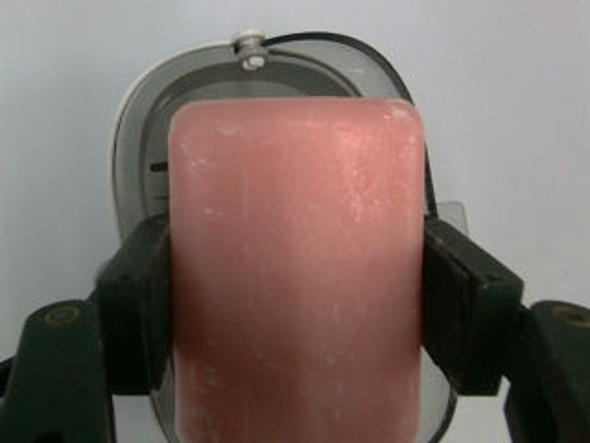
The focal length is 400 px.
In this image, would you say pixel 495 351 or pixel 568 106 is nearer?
pixel 495 351

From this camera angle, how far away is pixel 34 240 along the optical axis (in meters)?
0.145

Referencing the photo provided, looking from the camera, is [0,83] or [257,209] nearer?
[257,209]

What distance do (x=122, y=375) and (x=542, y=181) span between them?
0.181 metres

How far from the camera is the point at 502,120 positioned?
17.7cm

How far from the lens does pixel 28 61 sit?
0.145 m

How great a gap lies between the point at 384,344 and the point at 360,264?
17mm

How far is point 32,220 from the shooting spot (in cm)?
14.5

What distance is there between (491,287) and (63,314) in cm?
7.1

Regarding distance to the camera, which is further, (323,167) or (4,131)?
(4,131)

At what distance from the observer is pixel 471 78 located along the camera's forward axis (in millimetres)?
175

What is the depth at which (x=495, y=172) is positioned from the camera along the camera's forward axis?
17.6cm

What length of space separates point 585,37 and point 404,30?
3.15 inches

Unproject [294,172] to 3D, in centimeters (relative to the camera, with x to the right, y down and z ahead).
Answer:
(0.0, -0.9, 7.7)

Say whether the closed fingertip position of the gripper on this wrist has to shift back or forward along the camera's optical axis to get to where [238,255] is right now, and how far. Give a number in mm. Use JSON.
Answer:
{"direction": "back", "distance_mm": 35}

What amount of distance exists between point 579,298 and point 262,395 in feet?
0.534

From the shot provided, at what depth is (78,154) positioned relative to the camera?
0.148m

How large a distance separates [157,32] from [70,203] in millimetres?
76

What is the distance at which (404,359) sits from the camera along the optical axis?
0.084m

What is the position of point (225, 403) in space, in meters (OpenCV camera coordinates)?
(-0.014, 0.037, 0.081)

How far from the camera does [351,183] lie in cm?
7.8

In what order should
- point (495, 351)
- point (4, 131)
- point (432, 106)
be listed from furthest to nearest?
point (432, 106), point (4, 131), point (495, 351)

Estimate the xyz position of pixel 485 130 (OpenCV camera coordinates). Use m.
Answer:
(0.080, -0.038, 0.176)

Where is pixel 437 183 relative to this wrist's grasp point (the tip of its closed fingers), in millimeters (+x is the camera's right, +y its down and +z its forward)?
(61, -22, 59)

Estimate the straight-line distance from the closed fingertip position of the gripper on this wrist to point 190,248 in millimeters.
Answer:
38

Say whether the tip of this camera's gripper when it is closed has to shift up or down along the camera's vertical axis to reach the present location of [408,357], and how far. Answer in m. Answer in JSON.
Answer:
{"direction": "down", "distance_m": 0.021}

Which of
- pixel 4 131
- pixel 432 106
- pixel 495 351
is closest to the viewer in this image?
pixel 495 351
